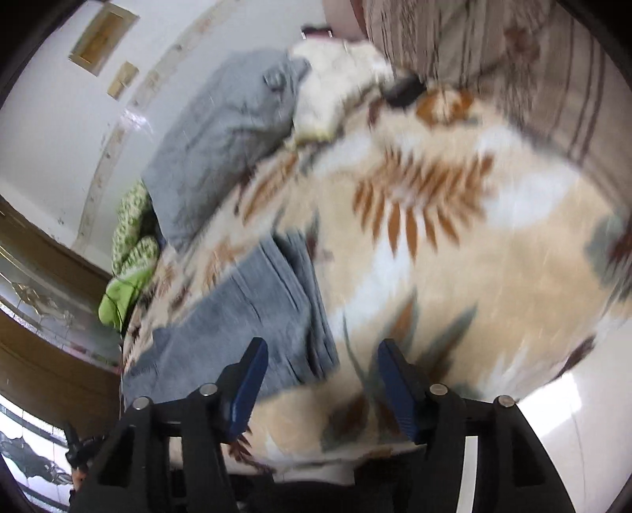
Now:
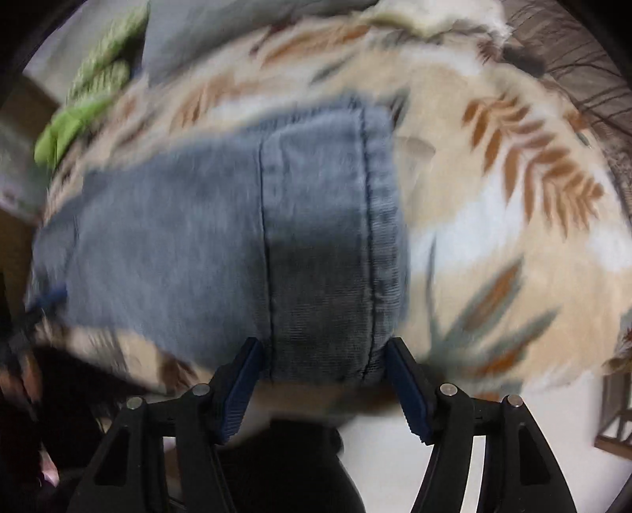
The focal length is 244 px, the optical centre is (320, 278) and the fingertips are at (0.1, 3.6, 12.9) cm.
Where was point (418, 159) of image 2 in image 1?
[325, 265]
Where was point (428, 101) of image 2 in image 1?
[327, 212]
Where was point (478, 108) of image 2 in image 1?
[364, 186]
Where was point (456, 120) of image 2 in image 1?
[348, 213]
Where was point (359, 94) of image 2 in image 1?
[295, 229]
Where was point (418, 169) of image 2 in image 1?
[326, 273]
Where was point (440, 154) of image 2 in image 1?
[339, 252]
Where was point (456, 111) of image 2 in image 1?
[347, 205]
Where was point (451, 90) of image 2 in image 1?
[342, 188]
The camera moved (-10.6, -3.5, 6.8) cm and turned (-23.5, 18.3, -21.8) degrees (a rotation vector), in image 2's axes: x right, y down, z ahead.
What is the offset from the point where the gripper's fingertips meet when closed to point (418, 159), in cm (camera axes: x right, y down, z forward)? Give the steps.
Same point in image 1: (325, 265)
Lens distortion: too large to triangulate
Depth by eye ~ 13.7 cm
Right of the camera ~ 6.4 cm
Down from the camera ~ -7.9 cm
From the fingertips = (right, down, depth) - fingertips = (6.4, -7.9, 13.7) - (0.1, 3.6, 12.9) = (6.3, -11.5, 0.8) cm
Would the fingertips close on that exact spot? no
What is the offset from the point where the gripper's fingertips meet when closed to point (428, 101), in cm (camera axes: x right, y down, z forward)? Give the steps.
Same point in image 1: (327, 212)
Lens distortion: too large to triangulate
Depth by eye ~ 14.3 cm
Right of the camera ~ 8.7 cm
Down from the camera ~ -14.3 cm
From the fingertips = (right, down, depth) - fingertips = (8.7, -14.3, 14.3) - (0.1, 3.6, 12.9) = (8.6, -17.9, 1.4) cm
Would the fingertips close on that exact spot? no
